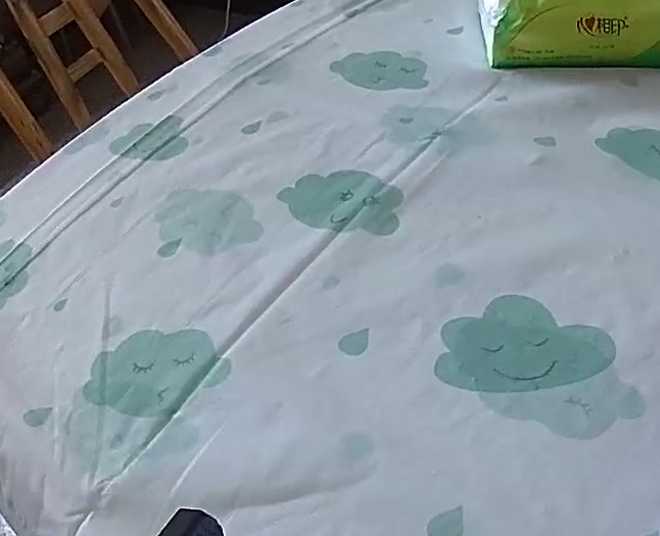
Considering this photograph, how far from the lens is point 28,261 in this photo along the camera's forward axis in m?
0.332

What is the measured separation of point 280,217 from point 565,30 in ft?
0.666

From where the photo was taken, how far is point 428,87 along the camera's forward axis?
0.370m

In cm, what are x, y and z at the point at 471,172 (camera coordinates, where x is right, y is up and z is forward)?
(6.9, 4.8, 30.5)

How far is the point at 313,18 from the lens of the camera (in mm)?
474

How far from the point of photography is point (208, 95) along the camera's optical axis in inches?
16.23

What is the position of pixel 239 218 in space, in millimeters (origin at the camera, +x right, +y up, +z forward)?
(-46, 25, 314)

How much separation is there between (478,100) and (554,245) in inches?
5.00

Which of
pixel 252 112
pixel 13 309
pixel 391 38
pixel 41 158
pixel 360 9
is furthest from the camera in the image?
pixel 41 158

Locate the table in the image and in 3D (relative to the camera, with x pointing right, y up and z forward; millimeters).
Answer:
(384, 277), at (23, -4, 267)

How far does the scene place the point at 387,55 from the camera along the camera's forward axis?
407 millimetres

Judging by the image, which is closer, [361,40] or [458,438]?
[458,438]

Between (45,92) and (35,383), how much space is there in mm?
2024

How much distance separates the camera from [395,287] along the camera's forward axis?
0.859ft

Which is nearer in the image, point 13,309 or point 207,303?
point 207,303

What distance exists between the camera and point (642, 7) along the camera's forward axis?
0.327 meters

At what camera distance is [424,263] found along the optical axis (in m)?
0.268

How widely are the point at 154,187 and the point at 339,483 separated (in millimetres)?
214
